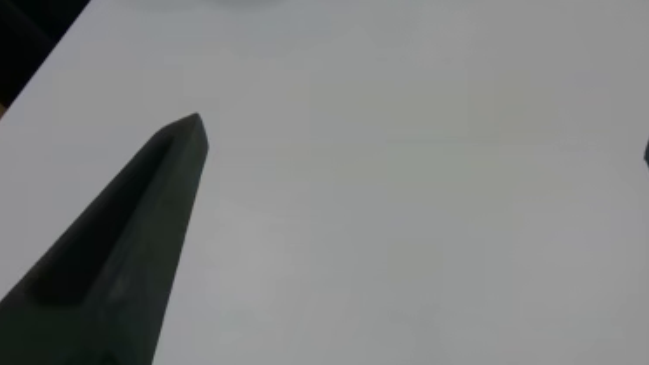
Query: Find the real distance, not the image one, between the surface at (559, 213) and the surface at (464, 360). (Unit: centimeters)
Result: 9.6
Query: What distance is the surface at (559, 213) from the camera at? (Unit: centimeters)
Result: 27.8
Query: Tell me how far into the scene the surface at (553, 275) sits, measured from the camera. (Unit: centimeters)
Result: 25.4
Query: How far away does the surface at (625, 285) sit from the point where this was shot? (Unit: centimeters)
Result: 24.6
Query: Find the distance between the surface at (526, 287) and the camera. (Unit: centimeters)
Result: 25.1
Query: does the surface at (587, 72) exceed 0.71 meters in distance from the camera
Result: no
